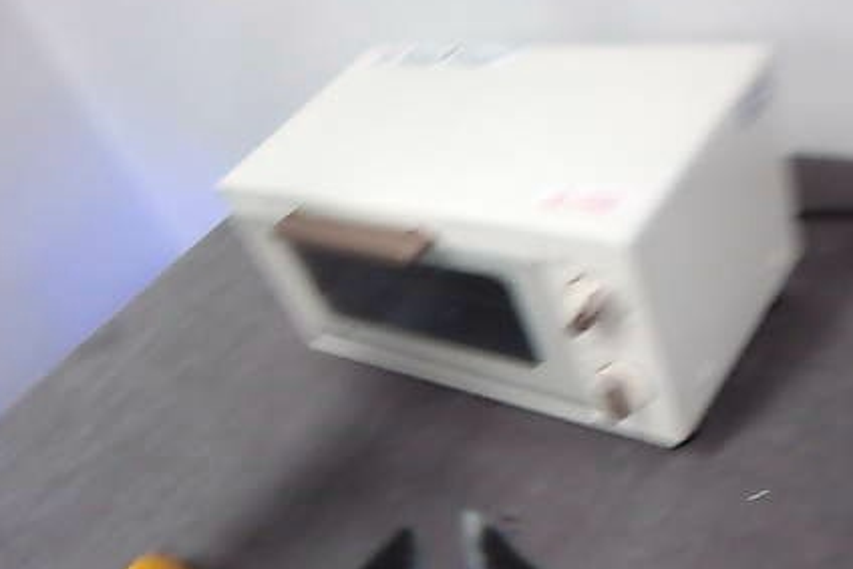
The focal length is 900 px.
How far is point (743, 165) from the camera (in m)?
0.58
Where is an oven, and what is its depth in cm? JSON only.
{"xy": [536, 216], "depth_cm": 52.6}
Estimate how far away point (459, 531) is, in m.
0.64
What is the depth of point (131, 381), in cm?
90.5
